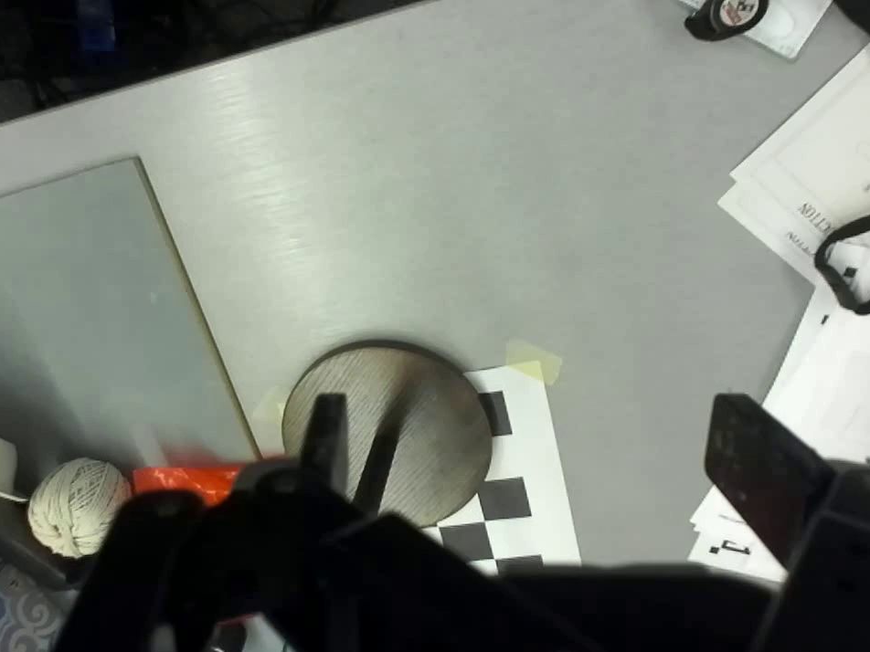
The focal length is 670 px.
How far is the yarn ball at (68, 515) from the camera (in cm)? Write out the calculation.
True size ~ 8.1 cm
Edges: (50, 549), (99, 461)
Size in the image = sqrt((99 - 50)**2 + (549 - 461)**2) = 101 px
Distance from the camera = focal length * true size / size in the image = 670 * 8.1 / 101 = 53.7 cm
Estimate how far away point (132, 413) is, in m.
0.574
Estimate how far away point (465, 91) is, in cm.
43.0
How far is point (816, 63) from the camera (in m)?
0.397
